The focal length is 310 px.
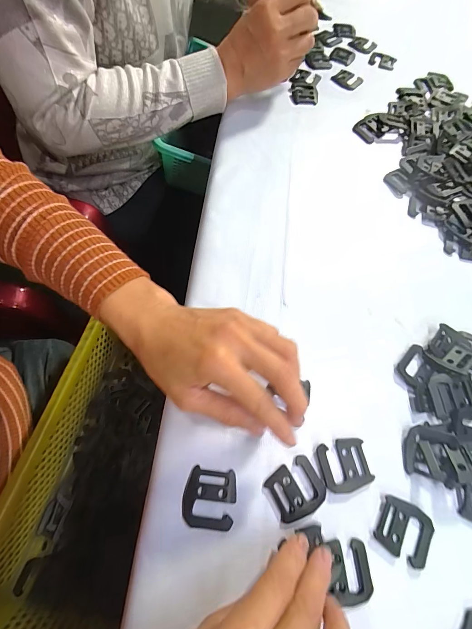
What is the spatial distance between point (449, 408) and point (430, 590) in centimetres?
12.9

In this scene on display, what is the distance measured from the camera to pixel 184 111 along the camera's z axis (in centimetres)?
38.9

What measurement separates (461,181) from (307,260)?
0.223 meters

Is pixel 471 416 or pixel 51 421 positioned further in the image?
pixel 51 421

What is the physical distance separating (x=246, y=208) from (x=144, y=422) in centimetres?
29.9

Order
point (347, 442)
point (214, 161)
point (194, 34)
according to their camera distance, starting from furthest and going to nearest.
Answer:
point (194, 34)
point (214, 161)
point (347, 442)

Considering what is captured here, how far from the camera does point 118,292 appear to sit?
9.12 inches

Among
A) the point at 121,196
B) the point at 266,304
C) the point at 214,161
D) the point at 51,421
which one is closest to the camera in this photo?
the point at 266,304

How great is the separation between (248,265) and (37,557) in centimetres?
39.6

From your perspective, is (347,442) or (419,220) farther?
(419,220)

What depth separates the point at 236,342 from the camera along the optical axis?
0.197 m

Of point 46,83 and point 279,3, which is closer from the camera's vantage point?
point 46,83

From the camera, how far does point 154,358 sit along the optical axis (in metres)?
0.214

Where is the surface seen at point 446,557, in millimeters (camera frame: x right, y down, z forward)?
(150, 173, 222)

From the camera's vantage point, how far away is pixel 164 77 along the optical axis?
36.6 centimetres

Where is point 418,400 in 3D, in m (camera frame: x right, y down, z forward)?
(0.158, 0.074, 0.268)

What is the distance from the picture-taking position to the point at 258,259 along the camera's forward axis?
0.330m

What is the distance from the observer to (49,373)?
1.356 ft

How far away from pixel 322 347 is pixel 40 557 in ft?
1.260

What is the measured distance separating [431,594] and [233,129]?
502 mm

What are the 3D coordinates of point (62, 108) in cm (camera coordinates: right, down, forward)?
(-18.4, -21.8, 33.0)

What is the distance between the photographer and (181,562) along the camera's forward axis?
0.213 meters

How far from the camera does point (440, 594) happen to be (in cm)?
21.3
